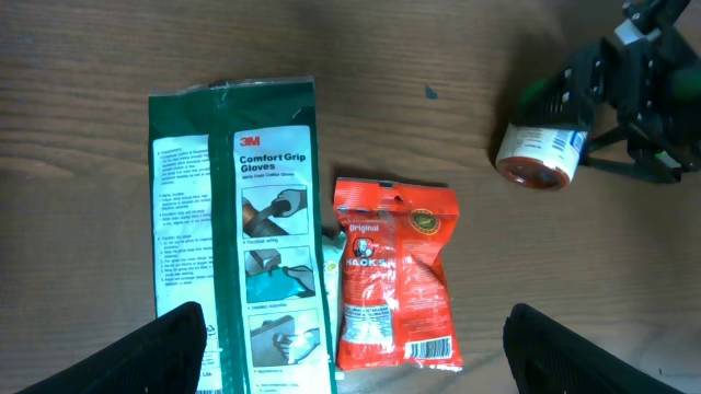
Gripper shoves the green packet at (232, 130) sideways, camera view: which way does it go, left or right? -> left
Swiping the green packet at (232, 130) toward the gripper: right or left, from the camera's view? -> right
